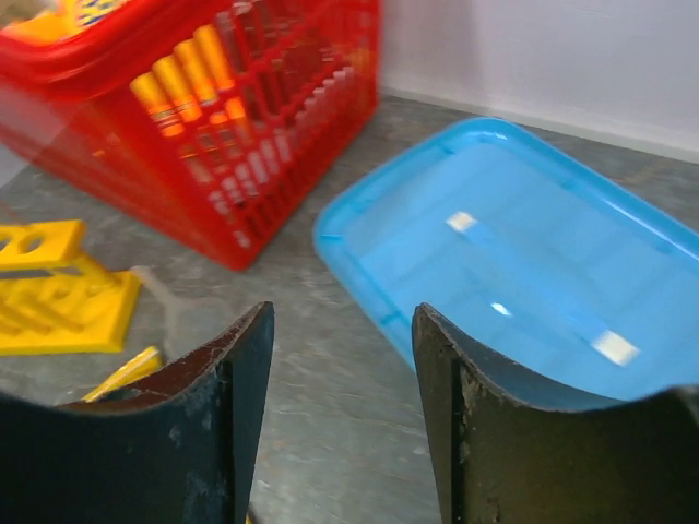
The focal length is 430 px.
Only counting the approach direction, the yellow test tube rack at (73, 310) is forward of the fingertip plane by 5.3 in.
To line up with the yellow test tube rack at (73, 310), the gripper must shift left.
